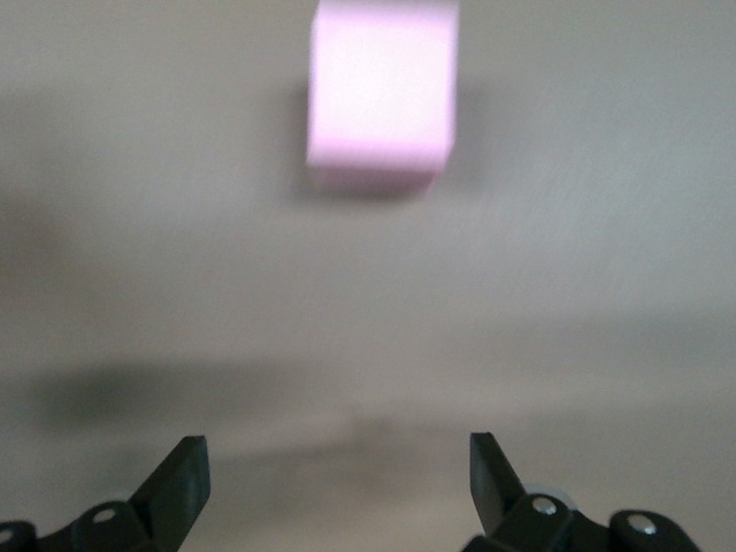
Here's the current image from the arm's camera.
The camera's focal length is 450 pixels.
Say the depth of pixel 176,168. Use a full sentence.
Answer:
In camera coordinates, pixel 176,168 has a depth of 248 mm.
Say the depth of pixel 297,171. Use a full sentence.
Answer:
In camera coordinates, pixel 297,171 has a depth of 247 mm.
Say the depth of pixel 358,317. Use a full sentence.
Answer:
In camera coordinates, pixel 358,317 has a depth of 244 mm.
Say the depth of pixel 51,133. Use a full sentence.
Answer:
In camera coordinates, pixel 51,133 has a depth of 250 mm.
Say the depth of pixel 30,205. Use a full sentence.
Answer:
In camera coordinates, pixel 30,205 has a depth of 248 mm.
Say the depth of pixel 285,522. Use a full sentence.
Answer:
In camera coordinates, pixel 285,522 has a depth of 241 mm.
